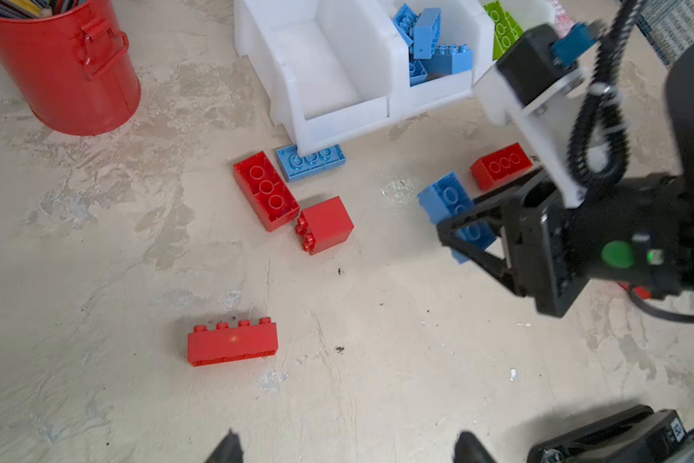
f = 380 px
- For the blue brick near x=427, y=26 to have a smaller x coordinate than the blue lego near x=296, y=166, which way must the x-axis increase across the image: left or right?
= left
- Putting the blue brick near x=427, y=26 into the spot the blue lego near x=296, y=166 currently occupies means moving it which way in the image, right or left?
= left
